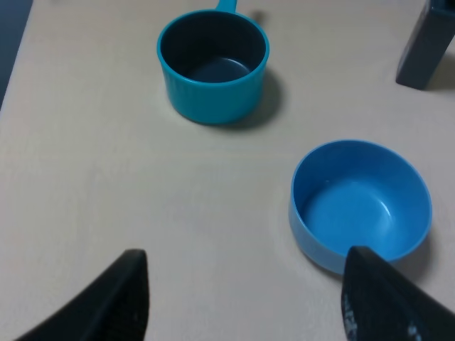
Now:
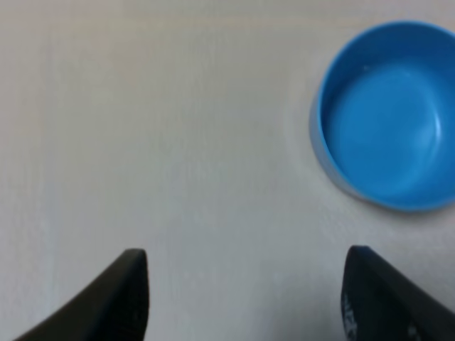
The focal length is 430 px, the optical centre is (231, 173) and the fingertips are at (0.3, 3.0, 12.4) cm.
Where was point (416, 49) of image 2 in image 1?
[360, 163]
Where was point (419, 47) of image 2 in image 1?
[362, 161]
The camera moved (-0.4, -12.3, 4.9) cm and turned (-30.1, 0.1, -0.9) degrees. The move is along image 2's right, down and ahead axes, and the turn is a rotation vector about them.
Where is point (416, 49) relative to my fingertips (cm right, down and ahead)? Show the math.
Match in image 1: (360, 163)
Lens distortion: small
With the camera's turn undone = (360, 163) rotated by (30.1, -0.1, 0.9) degrees = (383, -87)
Shift in y = -87 − 49 = -136 px
Pixels from centre = -87 − 173 = -260 px
Depth = (focal length × move down − pixels from centre × move ahead) / shift = (430 × (-12.3) − (-260) × 4.9) / (-136) = (-5289 − (-1274)) / (-136) = -4015 / (-136) = 29.5 cm
Right of the camera ≈ 12.6 cm
Down from the camera ≈ -8.4 cm
Offset = (right, down, depth) − fingertips = (12.6, -8.4, 29.5) − (0.3, 3.0, 12.4) = (12.3, -11.4, 17.1) cm
If I closed now, would that point be between the fingertips? no
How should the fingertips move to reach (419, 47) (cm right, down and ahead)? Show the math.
Match in image 1: (362, 161)
Lens distortion: small
With the camera's turn undone = (362, 161) rotated by (30.1, -0.1, 0.9) degrees = (386, -90)
Shift in y = -90 − 47 = -137 px
Pixels from centre = -90 − 173 = -263 px
Depth = (focal length × move down − pixels from centre × move ahead) / shift = (430 × (-12.3) − (-263) × 4.9) / (-137) = (-5289 − (-1288.7)) / (-137) = -4000.3 / (-137) = 29.2 cm
Right of the camera ≈ 12.6 cm
Down from the camera ≈ -8.4 cm
Offset = (right, down, depth) − fingertips = (12.6, -8.4, 29.2) − (0.3, 3.0, 12.4) = (12.3, -11.4, 16.8) cm
If I closed now, would that point be between the fingertips? no
